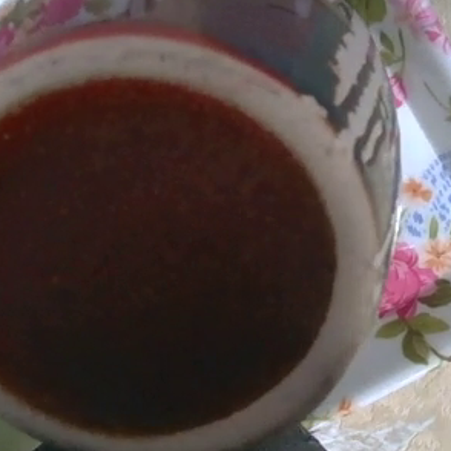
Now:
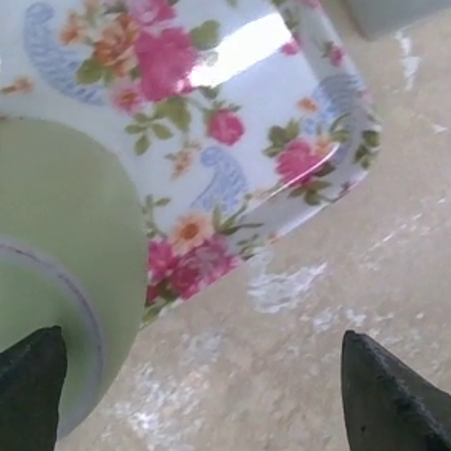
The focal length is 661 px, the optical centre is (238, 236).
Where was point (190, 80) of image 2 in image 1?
hidden
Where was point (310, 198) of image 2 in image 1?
[414, 347]
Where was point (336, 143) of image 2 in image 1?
out of view
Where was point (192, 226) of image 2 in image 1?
hidden
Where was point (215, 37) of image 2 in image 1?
hidden
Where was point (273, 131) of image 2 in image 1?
hidden
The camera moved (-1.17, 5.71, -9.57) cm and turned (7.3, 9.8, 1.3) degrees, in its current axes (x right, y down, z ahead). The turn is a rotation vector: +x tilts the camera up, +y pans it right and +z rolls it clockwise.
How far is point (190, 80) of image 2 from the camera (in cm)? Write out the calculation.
Match in image 1: hidden, so can't triangulate
Estimated depth ≈ 23.7 cm
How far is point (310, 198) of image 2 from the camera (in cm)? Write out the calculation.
Match in image 1: (414, 347)
Lens distortion: small
With the camera's turn undone = (414, 347) rotated by (-7.3, -9.8, -1.3) degrees = (304, 428)
Parallax in y = 428 - 198 = 230 px
Pixels from centre = 428 - 236 = 192 px
Depth = (focal length * move down - pixels from centre * move ahead) / parallax = (661 * 5.71 - 192 * (-9.57)) / 230 = (3774.31 - (-1837.44)) / 230 = 5611.75 / 230 = 24.4 cm
